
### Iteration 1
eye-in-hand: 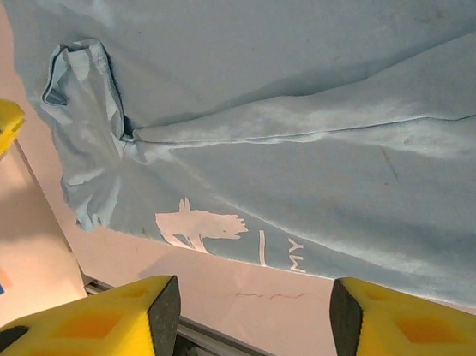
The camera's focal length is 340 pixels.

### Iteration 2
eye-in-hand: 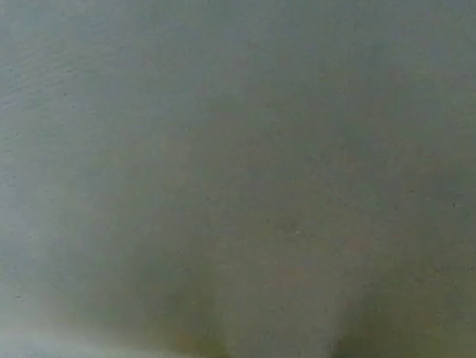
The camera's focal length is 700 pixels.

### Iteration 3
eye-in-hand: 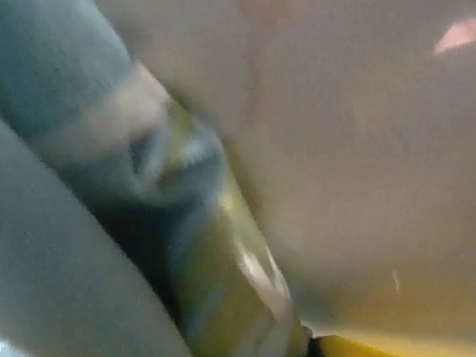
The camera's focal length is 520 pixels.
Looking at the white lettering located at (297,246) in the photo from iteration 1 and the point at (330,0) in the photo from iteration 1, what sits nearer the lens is the point at (330,0) in the photo from iteration 1.
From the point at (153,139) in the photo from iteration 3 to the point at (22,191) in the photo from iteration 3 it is 1.9cm.
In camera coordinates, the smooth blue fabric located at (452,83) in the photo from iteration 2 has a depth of 6.2cm.
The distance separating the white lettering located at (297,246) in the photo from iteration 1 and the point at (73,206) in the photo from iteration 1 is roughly 36.8cm.
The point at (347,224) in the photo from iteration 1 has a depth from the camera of 20.1cm.
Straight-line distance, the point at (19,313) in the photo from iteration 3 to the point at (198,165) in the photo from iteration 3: 3.1cm.
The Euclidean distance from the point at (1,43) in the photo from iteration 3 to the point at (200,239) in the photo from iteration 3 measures 3.9cm.
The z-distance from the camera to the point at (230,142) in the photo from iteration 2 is 7.1cm.
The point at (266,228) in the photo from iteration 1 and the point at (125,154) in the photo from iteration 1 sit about 18.8cm from each other.
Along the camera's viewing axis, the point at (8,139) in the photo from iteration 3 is 6.6cm out.
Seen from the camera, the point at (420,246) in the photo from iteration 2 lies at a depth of 7.4cm.
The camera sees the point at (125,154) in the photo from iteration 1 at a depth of 36.1cm.
